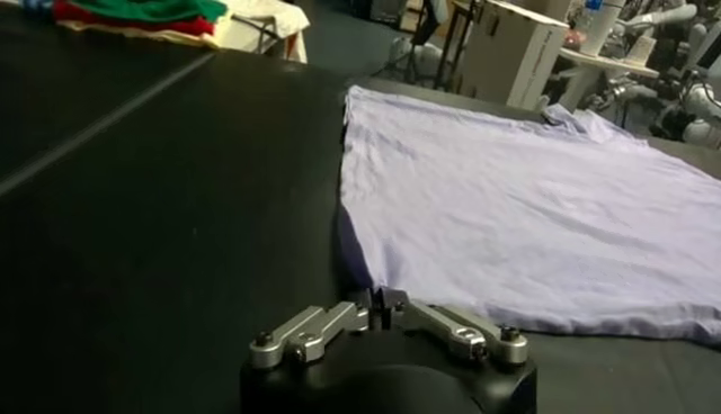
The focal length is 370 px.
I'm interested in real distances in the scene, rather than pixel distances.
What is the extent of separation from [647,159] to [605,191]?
195 mm

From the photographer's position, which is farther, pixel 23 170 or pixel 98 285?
pixel 23 170

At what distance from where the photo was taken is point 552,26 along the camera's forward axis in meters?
1.188

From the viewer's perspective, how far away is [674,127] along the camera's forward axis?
6.221 ft

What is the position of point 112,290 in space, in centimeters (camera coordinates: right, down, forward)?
(-14.0, 4.7, 20.6)

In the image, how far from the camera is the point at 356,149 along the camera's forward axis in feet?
1.304

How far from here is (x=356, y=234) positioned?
0.274 metres

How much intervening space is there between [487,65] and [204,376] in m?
1.656

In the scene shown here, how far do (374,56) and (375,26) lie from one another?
1647mm

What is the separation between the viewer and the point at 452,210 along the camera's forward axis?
0.336m

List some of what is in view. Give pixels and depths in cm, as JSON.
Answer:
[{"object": "T-shirt", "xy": [518, 191], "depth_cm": 39.3}]

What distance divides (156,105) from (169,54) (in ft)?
0.601

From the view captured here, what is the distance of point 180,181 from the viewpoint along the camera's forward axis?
303 millimetres

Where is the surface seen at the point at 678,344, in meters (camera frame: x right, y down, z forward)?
(0.219, 0.094, 0.253)

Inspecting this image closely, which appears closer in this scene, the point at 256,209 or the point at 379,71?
the point at 256,209

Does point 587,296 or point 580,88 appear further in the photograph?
point 580,88

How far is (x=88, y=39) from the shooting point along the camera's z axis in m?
0.531

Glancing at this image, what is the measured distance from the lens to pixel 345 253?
0.871 feet
